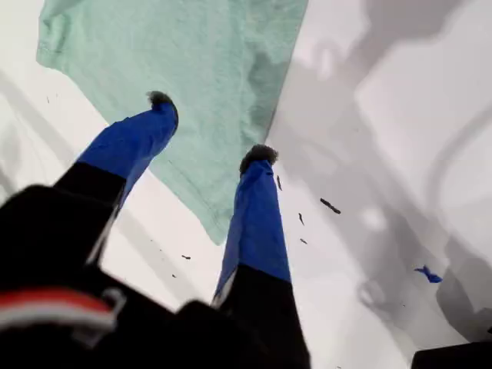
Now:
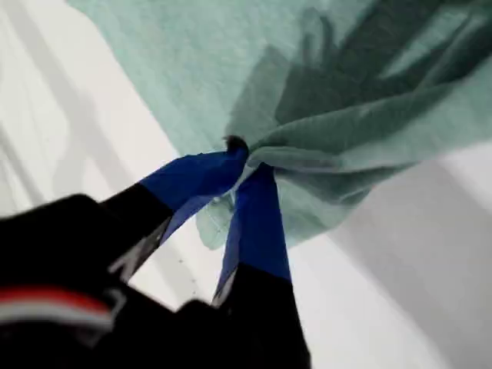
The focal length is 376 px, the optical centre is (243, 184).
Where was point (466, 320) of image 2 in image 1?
[285, 166]
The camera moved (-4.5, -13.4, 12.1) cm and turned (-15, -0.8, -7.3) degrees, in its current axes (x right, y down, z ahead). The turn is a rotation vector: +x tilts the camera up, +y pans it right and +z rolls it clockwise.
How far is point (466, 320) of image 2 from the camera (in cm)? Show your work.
Match in image 1: (285, 166)
Lens distortion: small
Without the rotation = (285, 166) rotated by (15, 0.8, 7.3) degrees = (301, 70)
Shift in y = 70 − 320 = -250 px
Pixels from centre = 70 − 184 = -114 px
Depth = (focal length × move down − pixels from centre × move ahead) ÷ shift = (376 × (-13.4) − (-114) × 12.1) ÷ (-250) = (-5038.4 − (-1379.4)) ÷ (-250) = -3659 ÷ (-250) = 14.6 cm
